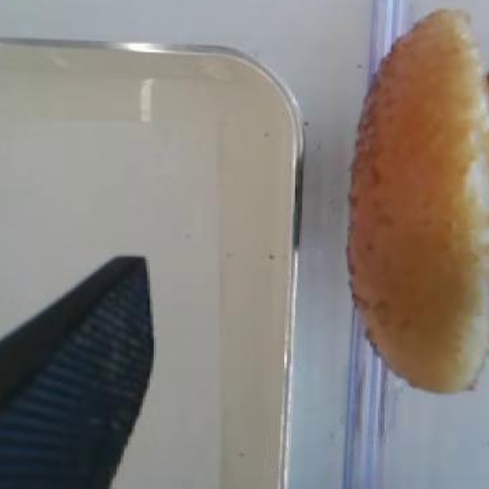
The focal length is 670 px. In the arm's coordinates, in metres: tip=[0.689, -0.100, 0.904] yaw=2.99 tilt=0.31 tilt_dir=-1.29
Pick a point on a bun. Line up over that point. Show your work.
Bun: at (427, 190)
Going straight down, the gripper lands at: (341, 266)
Gap right in the picture ≈ 0.018 m
Gap up in the picture ≈ 0.019 m
Picture right, in the arm's axes = (cos(yaw), sin(yaw)) = (cos(2.99), sin(2.99)) = (-0.989, 0.151)
Picture up, in the arm's axes = (-sin(yaw), cos(yaw)) = (-0.151, -0.989)
Move = gap right × picture right + gap up × picture up = 0.018 × (-0.989, 0.151) + 0.019 × (-0.151, -0.989) = (-0.021, -0.016) m
Target = tip + move = (0.689, -0.100) + (-0.021, -0.016) = (0.668, -0.116) m
Distance to move = √((-0.021)² + (-0.016)²) = 0.026 m
Already lined up (within 0.02 m)? 0.026 ≥ 0.02, so no
